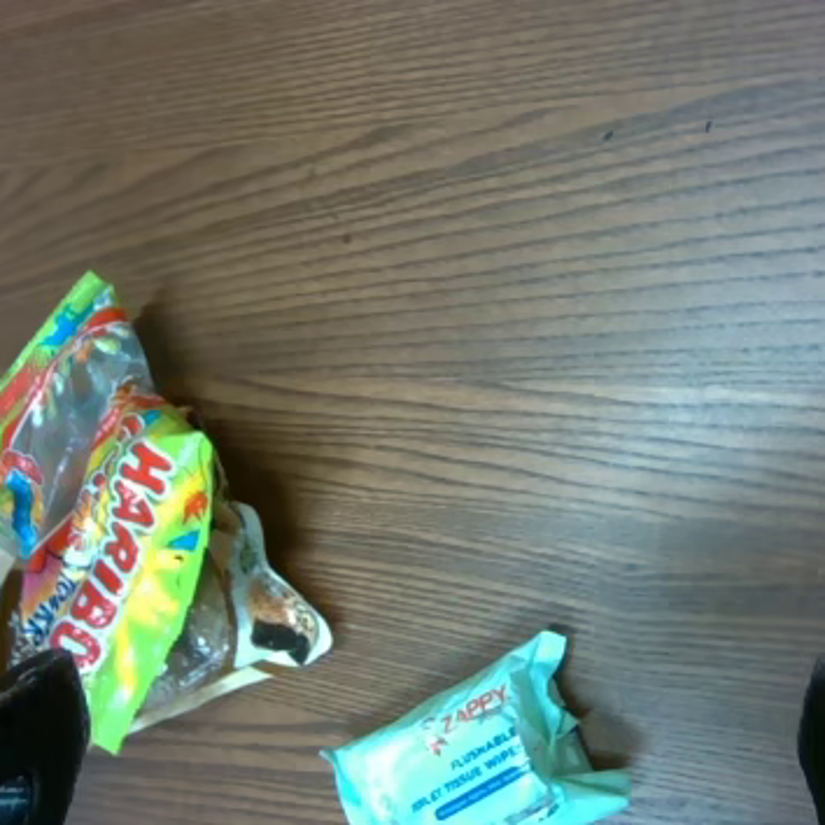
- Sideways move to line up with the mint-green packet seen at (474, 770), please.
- Right 0.5 in.
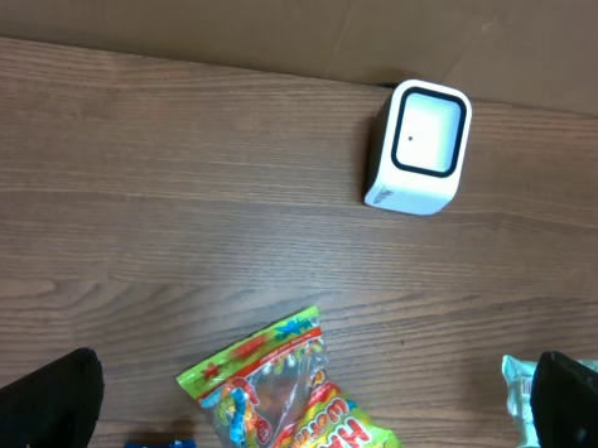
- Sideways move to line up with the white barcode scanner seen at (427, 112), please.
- Right 4.6 in.
